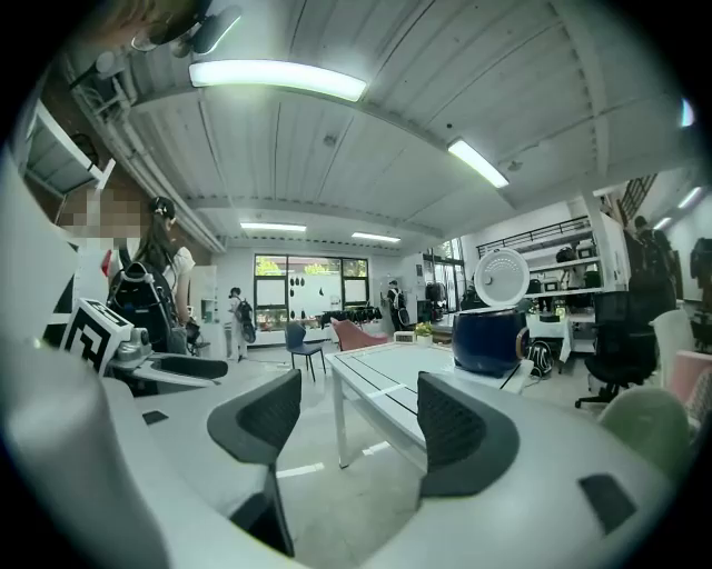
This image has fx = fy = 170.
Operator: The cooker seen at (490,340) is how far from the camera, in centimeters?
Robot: That's 44.4 centimeters.
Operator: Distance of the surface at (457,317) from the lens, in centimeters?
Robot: I'd say 58.7 centimeters.
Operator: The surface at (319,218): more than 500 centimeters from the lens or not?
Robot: No
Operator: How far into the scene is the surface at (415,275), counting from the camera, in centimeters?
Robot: Approximately 547.5 centimeters.
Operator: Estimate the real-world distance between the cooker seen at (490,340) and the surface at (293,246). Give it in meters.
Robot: I get 4.619 meters.
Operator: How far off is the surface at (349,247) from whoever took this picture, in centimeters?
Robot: 492.0 centimeters, roughly.
